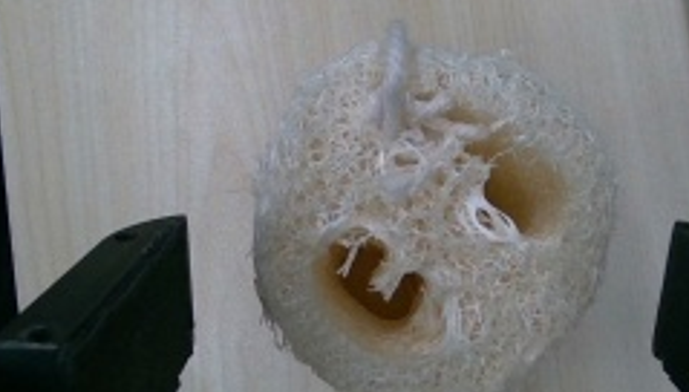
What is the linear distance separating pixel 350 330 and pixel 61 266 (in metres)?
0.122

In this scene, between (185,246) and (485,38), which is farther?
(485,38)

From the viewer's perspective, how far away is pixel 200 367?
18.3 centimetres

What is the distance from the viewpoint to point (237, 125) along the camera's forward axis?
0.187 meters

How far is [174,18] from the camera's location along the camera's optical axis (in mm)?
192

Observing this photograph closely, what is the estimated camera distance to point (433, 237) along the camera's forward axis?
0.334 feet

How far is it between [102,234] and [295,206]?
0.360 ft

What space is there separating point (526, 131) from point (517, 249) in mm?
19

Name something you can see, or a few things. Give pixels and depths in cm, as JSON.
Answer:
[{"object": "light wooden table", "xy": [188, 7], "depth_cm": 19.2}]

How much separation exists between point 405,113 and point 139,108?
0.384 feet

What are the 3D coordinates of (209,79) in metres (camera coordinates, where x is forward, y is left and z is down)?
(0.189, 0.040, -0.035)

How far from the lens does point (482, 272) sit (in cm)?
10.2

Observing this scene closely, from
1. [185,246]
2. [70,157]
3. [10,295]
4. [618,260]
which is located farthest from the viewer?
[10,295]

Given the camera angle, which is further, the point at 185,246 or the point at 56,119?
the point at 56,119

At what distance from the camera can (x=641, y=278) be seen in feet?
0.561

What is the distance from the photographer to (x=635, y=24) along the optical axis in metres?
0.176

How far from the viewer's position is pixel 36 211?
19.2 centimetres

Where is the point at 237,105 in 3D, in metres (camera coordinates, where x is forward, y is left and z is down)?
(0.188, 0.032, -0.027)
